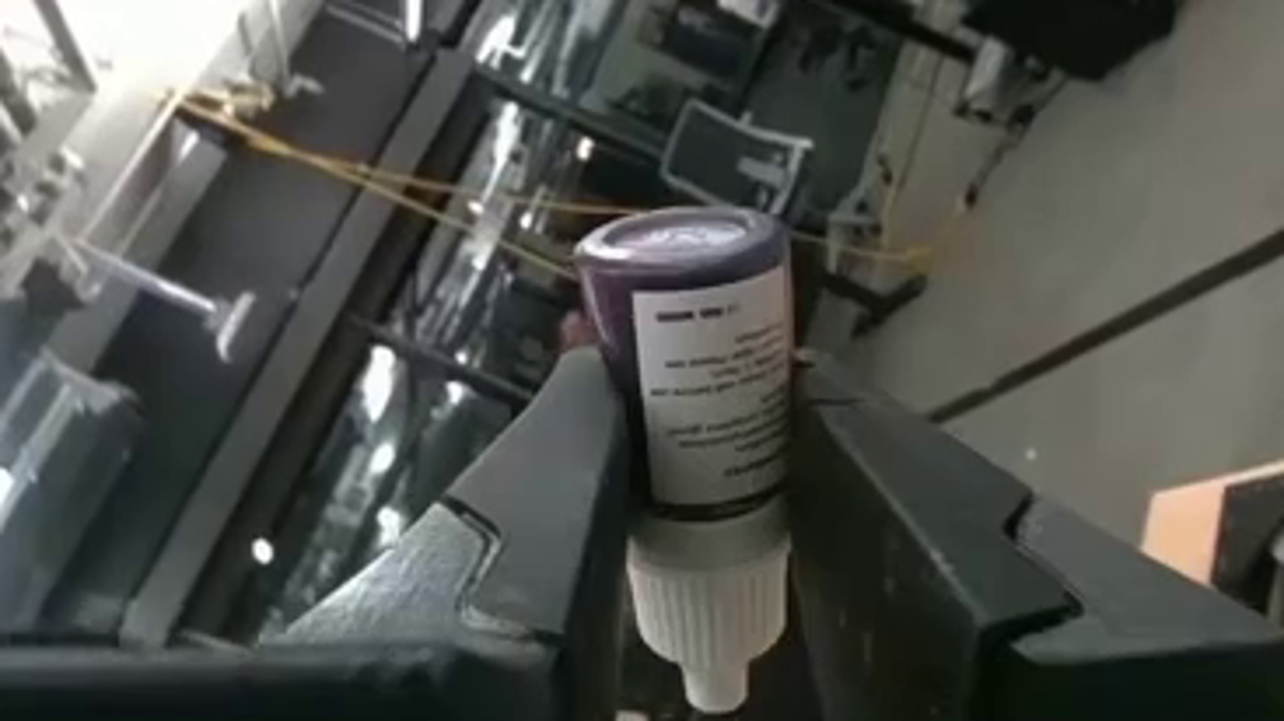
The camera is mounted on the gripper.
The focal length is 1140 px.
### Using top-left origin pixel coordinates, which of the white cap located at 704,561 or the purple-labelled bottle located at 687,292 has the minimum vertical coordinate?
the purple-labelled bottle

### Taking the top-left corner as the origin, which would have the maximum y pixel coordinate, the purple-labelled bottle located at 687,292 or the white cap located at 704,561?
the white cap

